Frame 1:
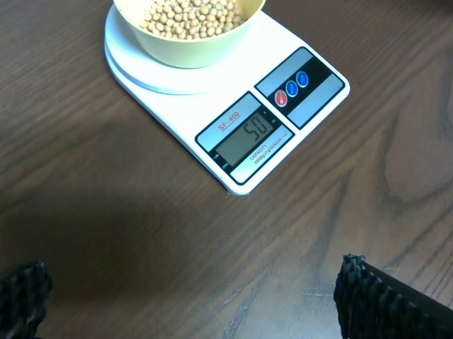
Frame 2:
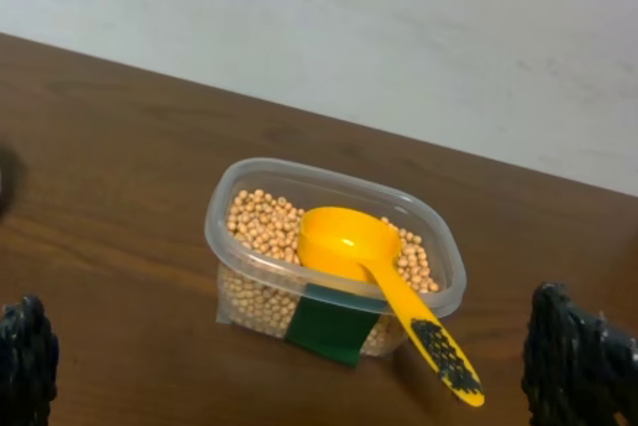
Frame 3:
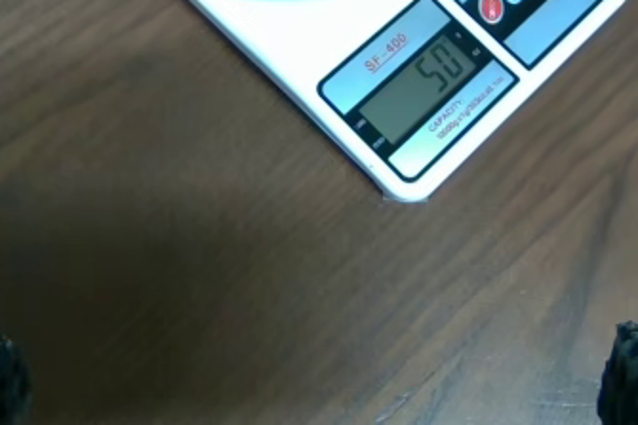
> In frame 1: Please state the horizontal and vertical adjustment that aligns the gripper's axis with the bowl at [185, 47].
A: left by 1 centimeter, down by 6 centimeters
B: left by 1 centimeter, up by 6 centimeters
B
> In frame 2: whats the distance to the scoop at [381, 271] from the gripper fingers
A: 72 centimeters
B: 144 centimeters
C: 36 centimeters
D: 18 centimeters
D
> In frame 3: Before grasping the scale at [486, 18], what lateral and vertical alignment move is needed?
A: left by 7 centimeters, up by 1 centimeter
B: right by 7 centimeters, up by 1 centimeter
B
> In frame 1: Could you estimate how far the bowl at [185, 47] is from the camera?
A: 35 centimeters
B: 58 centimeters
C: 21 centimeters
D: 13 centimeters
C
